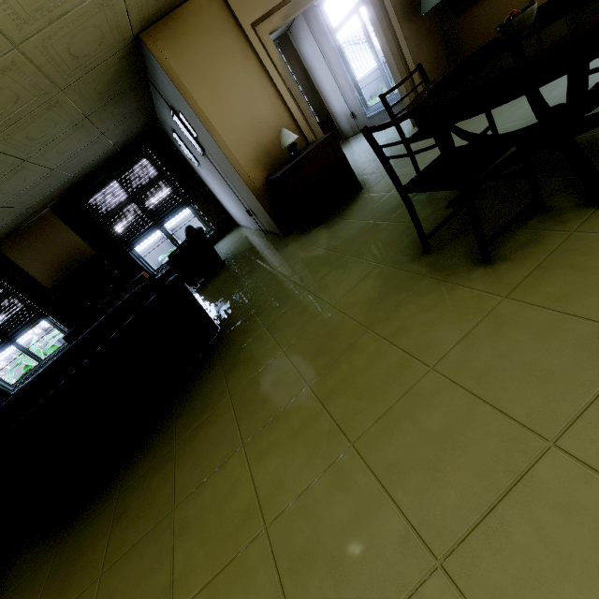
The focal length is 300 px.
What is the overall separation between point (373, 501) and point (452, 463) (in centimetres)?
32

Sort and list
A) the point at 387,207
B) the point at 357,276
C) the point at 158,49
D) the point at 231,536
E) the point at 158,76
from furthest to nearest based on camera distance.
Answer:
1. the point at 158,76
2. the point at 158,49
3. the point at 387,207
4. the point at 357,276
5. the point at 231,536

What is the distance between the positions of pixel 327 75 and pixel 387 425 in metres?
8.40

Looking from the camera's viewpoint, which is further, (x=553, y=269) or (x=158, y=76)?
(x=158, y=76)

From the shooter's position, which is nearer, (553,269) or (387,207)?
(553,269)

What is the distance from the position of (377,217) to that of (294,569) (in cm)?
277

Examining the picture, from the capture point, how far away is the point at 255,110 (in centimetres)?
391

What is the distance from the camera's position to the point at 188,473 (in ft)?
5.96

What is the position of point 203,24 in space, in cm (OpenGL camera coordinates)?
(-111, 319, -348)

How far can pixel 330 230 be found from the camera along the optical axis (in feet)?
11.6

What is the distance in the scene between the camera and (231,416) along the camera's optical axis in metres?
1.99

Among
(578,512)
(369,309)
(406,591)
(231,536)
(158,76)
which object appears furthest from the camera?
(158,76)

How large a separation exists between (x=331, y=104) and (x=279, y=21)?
14.9 ft

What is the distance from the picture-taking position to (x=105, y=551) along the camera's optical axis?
5.68ft

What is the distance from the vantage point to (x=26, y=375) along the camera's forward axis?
7.26m

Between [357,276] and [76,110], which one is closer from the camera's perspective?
[357,276]

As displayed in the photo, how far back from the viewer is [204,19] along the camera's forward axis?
3.47 metres

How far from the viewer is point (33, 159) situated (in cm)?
419

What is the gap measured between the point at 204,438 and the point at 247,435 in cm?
41

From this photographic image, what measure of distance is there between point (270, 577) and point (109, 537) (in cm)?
131

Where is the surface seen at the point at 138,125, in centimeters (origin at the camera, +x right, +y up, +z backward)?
(-319, 345, -595)

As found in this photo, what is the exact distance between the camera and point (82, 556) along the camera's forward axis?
5.95 ft

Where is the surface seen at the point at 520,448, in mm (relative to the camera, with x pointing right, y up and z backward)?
(716, -483, -969)
